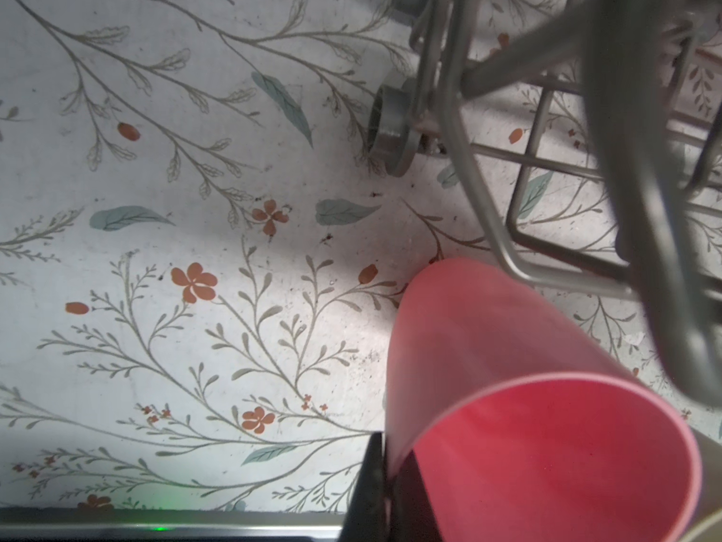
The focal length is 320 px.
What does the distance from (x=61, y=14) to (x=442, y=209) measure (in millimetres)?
171

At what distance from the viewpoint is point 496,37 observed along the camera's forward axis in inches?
5.55

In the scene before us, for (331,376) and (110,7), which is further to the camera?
(331,376)

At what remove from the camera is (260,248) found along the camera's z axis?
6.30 inches

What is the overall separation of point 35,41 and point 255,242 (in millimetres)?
104

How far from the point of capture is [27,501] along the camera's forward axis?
183mm

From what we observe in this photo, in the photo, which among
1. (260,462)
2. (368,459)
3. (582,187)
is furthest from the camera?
(260,462)

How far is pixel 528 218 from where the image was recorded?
0.557 ft

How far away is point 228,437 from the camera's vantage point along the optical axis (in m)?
0.186

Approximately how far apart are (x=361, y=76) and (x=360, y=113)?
14mm

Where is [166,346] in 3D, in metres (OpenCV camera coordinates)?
(-0.096, 0.035, 0.169)

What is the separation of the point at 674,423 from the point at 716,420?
277mm

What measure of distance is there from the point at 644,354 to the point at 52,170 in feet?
1.124

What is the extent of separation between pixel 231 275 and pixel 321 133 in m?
0.077

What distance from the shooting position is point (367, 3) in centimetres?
13.4

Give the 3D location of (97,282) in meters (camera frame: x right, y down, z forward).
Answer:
(-0.120, 0.005, 0.158)

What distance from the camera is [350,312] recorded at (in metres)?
0.174

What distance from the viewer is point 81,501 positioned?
18.6 cm

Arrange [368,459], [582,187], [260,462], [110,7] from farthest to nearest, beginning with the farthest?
[260,462] → [582,187] → [110,7] → [368,459]

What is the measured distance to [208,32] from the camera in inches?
5.29

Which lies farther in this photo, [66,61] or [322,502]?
[322,502]

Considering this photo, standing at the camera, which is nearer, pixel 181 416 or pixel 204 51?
pixel 204 51

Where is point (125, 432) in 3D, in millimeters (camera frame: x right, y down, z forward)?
(-121, 79, 179)
